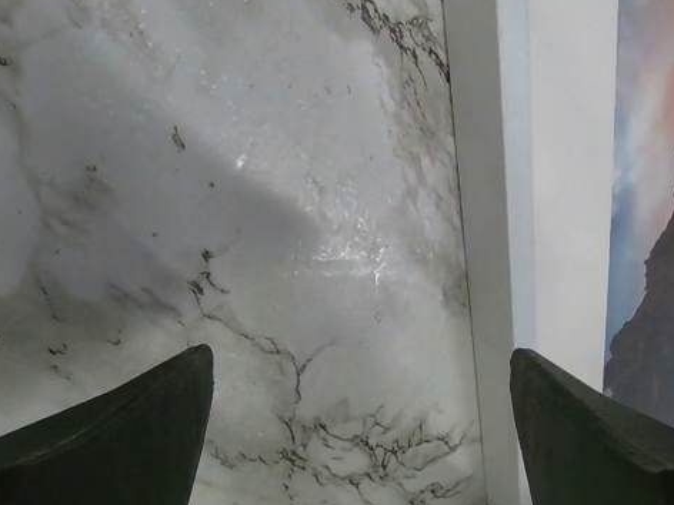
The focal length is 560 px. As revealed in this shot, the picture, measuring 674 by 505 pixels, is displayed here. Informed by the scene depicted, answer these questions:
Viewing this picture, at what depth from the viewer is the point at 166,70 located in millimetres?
147

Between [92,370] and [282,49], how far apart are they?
0.339ft

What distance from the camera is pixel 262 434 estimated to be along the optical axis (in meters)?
0.193

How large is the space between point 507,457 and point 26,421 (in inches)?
7.31

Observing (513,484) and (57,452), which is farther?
(513,484)

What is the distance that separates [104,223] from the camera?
151 mm

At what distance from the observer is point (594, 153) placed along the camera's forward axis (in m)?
0.213

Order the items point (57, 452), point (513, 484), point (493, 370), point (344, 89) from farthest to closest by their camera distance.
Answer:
1. point (513, 484)
2. point (493, 370)
3. point (344, 89)
4. point (57, 452)

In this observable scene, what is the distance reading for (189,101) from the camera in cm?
15.1

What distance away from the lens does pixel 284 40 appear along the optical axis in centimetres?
15.7

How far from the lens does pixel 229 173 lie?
0.161 meters

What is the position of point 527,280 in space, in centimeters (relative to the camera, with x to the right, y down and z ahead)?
(6.9, 1.0, 19.7)

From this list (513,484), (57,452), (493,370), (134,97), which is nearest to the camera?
(57,452)

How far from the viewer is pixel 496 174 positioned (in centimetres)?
17.9

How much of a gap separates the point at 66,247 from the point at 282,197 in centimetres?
5.9

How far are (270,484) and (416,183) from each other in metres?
0.120

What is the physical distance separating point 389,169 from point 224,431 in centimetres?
10.2

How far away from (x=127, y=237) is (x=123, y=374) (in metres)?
0.041

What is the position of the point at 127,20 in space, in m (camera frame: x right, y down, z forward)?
(-0.049, -0.055, 0.140)

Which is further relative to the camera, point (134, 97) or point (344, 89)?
point (344, 89)

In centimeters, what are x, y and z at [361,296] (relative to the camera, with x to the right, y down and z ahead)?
(0.9, 1.5, 19.4)

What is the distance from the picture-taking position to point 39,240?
0.145m

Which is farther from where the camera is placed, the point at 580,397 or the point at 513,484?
the point at 513,484
